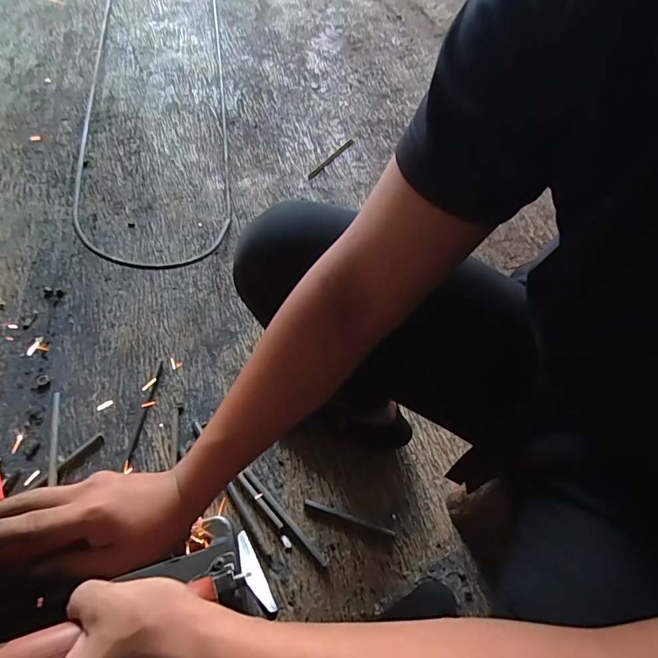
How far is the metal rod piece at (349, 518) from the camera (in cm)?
66.6
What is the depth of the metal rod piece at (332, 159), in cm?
117.9
